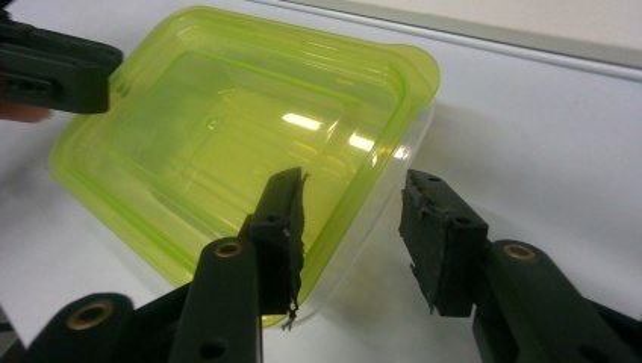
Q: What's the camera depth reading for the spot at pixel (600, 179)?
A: approximately 5.1 inches
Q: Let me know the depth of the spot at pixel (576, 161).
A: approximately 5.3 inches
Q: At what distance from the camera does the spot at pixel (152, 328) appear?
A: approximately 2.4 inches
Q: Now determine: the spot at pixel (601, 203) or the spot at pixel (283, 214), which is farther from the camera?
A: the spot at pixel (601, 203)
